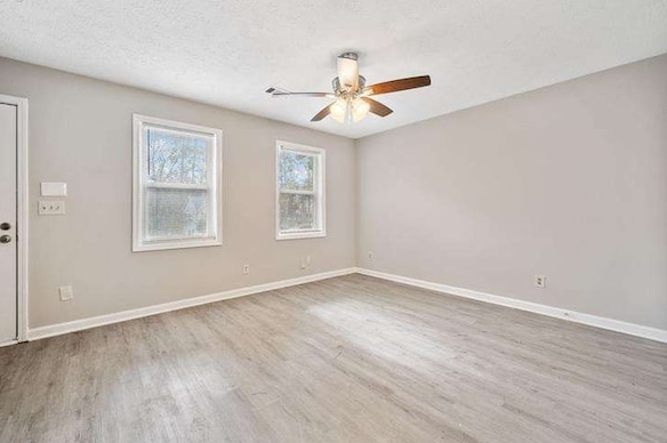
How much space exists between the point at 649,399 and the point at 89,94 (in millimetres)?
5127

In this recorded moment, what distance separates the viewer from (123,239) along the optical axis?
3.02 metres

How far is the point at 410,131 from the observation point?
4.61m

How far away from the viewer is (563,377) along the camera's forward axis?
2038 millimetres

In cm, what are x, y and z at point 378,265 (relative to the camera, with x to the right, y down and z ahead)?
(79, 79, 512)

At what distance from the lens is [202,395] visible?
1770 mm

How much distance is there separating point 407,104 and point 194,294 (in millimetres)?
3640

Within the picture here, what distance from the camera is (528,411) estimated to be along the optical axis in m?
1.68

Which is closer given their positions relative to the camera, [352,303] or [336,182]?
[352,303]

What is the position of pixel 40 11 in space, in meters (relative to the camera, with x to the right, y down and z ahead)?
(-2.05, -1.46, 1.94)

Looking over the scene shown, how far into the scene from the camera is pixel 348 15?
204cm

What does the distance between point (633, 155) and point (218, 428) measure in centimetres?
403

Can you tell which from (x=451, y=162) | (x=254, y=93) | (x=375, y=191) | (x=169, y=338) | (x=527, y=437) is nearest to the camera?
(x=527, y=437)

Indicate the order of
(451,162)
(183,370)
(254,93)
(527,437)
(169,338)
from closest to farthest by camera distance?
1. (527,437)
2. (183,370)
3. (169,338)
4. (254,93)
5. (451,162)

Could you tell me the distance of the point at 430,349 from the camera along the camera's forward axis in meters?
2.42

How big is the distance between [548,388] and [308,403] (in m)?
1.57

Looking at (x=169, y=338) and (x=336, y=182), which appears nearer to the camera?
(x=169, y=338)

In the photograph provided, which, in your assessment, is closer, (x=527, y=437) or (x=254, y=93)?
(x=527, y=437)

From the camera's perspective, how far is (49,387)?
181 cm

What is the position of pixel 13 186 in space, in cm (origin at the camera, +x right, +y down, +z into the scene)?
(-285, -31, 243)

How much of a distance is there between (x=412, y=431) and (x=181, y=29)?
308cm

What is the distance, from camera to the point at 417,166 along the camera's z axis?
4526 millimetres

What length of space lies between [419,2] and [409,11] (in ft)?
0.31
